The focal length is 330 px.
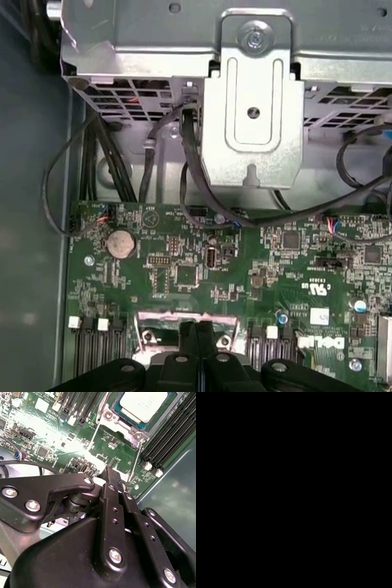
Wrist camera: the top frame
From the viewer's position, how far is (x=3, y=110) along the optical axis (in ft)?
0.505

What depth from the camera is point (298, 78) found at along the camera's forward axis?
0.165 m

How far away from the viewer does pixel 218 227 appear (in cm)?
23.6

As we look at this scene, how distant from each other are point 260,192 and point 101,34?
0.527 ft

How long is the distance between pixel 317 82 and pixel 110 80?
104 mm

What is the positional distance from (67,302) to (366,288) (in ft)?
0.718

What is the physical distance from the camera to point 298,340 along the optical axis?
218 mm

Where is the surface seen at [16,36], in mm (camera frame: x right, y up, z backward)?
(-93, 83, -162)

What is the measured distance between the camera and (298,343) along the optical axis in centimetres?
21.8

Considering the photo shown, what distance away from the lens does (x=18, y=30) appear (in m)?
0.164

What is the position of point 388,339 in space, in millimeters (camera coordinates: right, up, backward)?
(132, -99, -227)

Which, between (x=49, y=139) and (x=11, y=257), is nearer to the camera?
(x=11, y=257)

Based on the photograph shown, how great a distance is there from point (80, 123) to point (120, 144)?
3.5cm

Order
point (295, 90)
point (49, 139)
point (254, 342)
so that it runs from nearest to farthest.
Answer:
point (295, 90)
point (49, 139)
point (254, 342)

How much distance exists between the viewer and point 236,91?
16.0 centimetres

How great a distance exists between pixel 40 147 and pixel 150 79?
0.083 meters

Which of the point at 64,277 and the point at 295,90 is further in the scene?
the point at 64,277

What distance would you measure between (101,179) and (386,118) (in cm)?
20.6

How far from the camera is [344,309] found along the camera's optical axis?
0.779 ft

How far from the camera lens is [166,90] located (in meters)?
0.182

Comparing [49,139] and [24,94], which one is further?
[49,139]

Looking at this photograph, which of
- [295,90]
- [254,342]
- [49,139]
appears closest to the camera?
[295,90]

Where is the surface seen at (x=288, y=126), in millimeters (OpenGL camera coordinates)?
(44, 33, -159)
